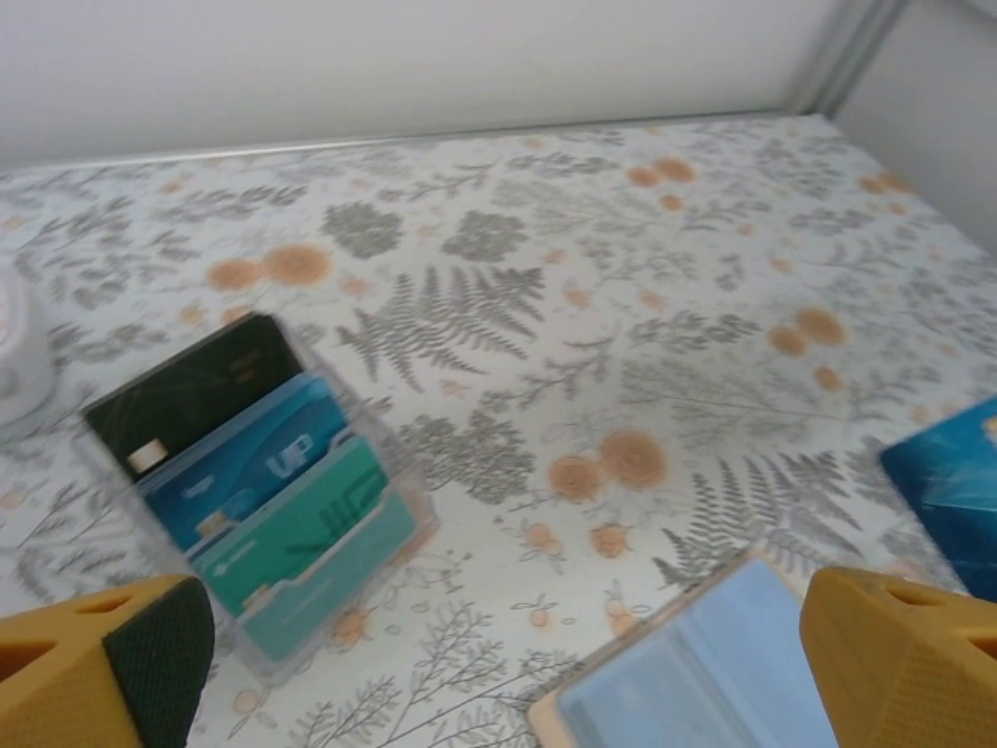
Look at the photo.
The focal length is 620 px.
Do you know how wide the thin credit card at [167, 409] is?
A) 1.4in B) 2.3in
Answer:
A
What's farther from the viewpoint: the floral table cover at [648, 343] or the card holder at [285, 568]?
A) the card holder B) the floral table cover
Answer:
B
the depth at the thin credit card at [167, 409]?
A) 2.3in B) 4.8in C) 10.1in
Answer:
C
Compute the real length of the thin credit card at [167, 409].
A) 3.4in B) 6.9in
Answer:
A
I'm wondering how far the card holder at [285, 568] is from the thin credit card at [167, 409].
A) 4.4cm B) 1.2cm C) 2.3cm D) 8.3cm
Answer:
D
